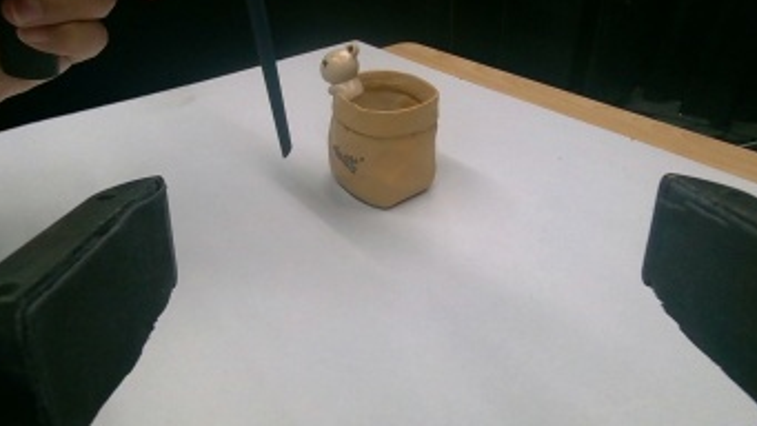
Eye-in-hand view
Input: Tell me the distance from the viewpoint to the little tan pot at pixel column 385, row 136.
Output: About 12.5 in from the camera.
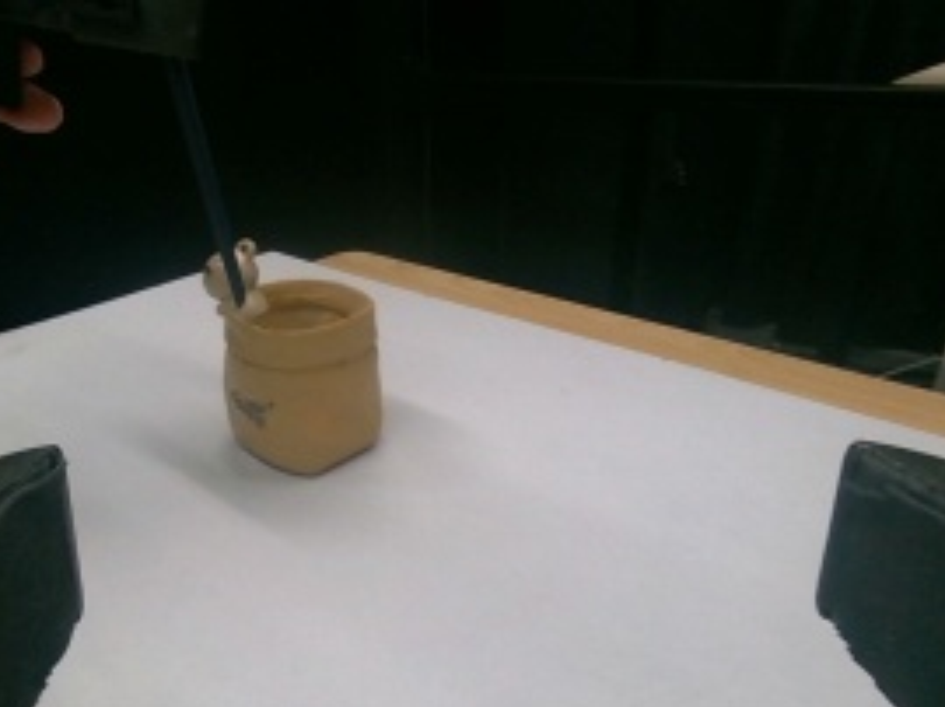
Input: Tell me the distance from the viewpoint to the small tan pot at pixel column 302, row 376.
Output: About 13.8 in from the camera.
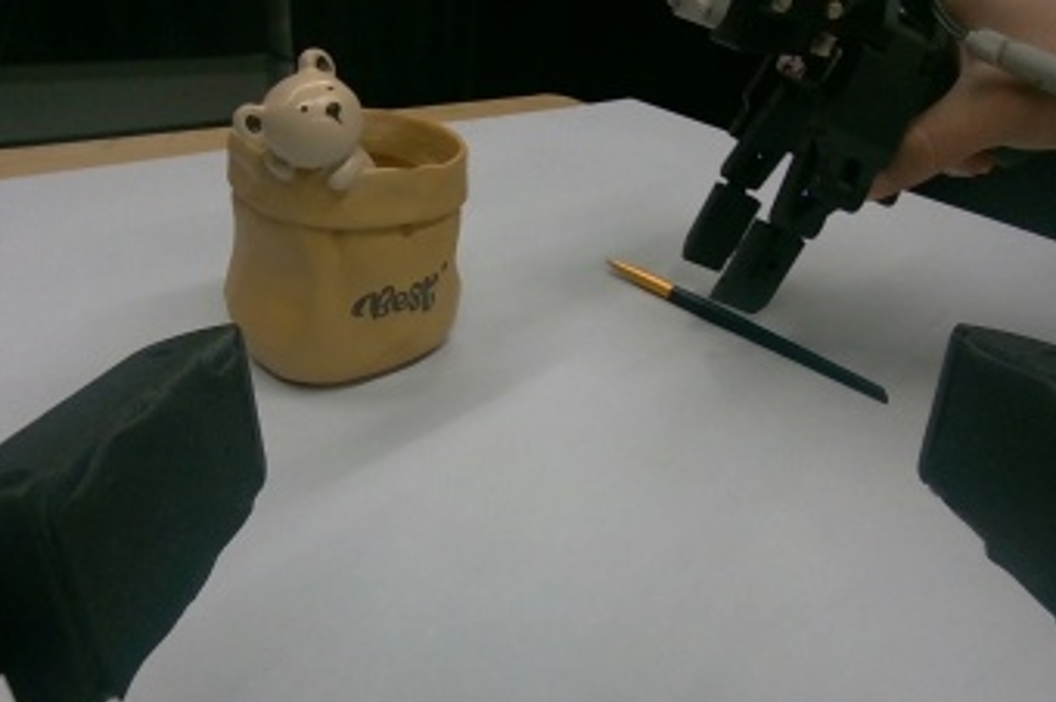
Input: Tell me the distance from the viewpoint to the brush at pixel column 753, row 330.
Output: About 12.5 in from the camera.
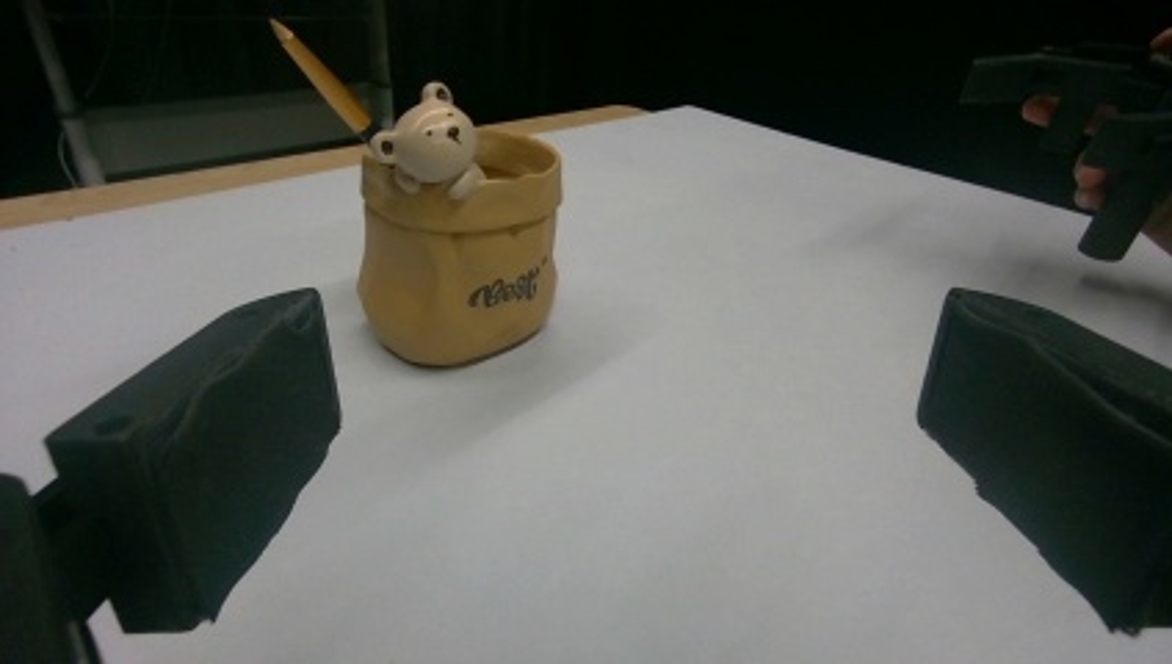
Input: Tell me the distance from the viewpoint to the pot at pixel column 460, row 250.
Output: About 8.7 in from the camera.
